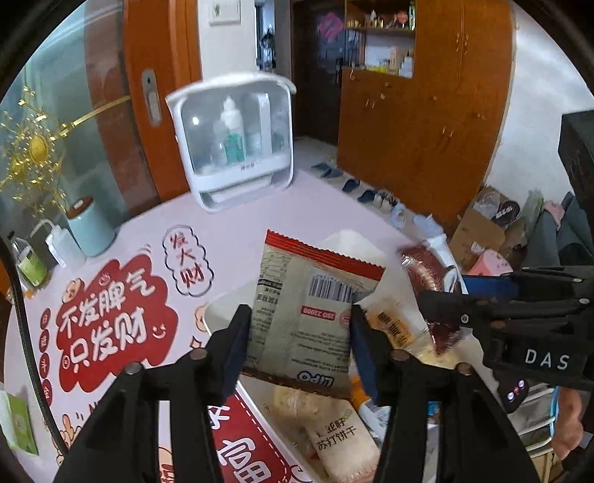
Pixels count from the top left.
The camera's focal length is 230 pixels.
What depth would a depth sensor at the camera report for the LIPO biscuit pack at pixel column 309, row 306? No need to be exact. Don't use digits.

eleven centimetres

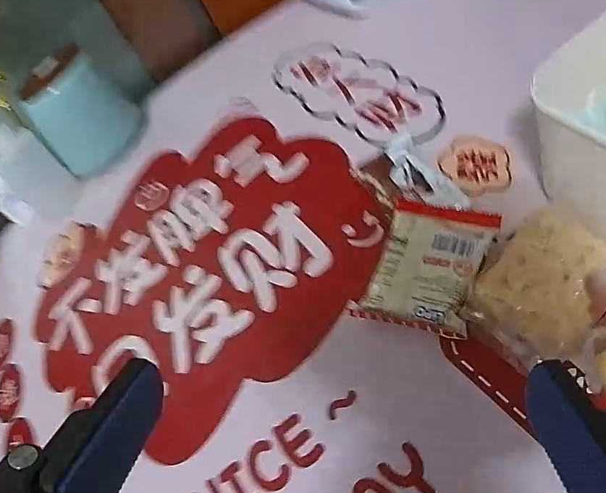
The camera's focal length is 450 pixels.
What depth would a depth sensor at the camera report for the flat white-and-red packet at pixel column 433, row 263? No need to be exact. Don't use digits.

twenty-five centimetres

